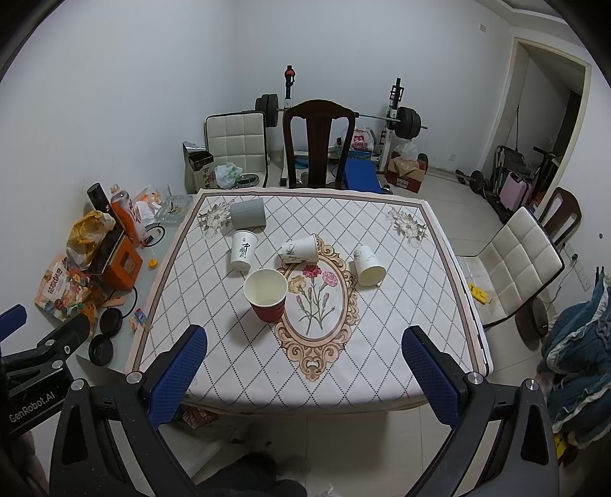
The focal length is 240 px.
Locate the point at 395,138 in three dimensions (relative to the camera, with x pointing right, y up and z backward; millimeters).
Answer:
(929, 1228, -2035)

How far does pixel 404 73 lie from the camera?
164.0 centimetres

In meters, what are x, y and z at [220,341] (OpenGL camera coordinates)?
(-0.190, -0.188, -0.490)

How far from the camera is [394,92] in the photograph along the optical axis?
65.10 inches

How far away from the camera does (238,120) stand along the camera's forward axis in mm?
1298

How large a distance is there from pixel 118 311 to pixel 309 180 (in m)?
1.288

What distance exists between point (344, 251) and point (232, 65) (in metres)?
2.018

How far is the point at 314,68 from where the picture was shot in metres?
1.679

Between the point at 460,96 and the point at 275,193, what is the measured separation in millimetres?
2592

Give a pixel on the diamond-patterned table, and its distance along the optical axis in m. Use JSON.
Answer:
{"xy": [382, 344], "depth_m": 0.496}

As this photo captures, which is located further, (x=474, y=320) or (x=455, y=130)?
(x=455, y=130)

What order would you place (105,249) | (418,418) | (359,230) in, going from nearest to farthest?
(105,249) → (359,230) → (418,418)

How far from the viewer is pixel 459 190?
235.3 centimetres

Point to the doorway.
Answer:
[550,114]

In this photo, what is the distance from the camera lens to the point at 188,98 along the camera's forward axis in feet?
3.283

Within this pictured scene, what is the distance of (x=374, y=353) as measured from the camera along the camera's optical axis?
1.585 feet

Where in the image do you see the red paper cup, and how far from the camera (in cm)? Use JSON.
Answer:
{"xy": [267, 298], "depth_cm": 47.3}

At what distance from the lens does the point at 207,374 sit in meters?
0.437

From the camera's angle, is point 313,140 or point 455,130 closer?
point 313,140

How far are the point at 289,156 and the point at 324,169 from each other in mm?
236
